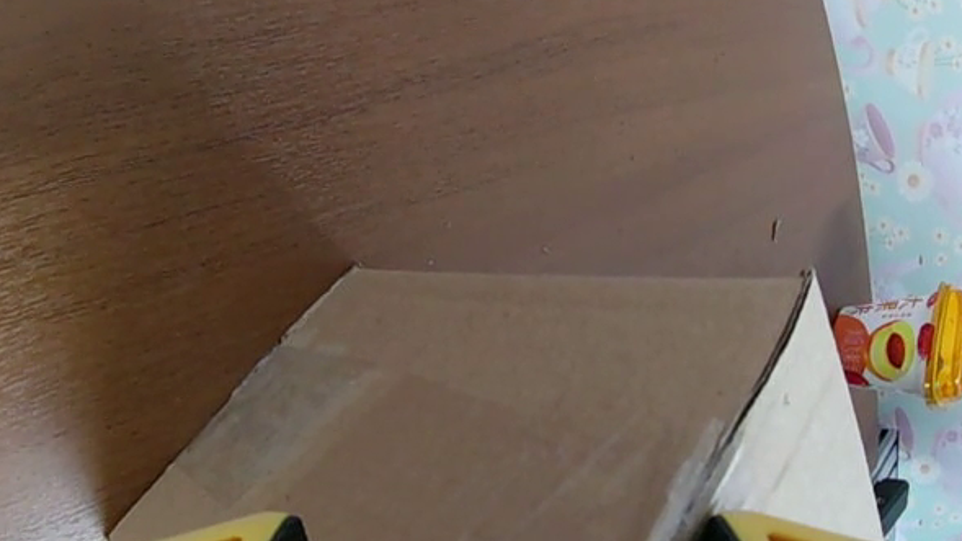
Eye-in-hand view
Horizontally, the cup near (910, 344) falls on this side of the gripper in the photo: right
For the cardboard near (510, 420) to get to the cup near (910, 344), it must be dragged across the image to the right.
toward the cup near (910, 344), the camera-relative depth direction for the cardboard near (510, 420): farther
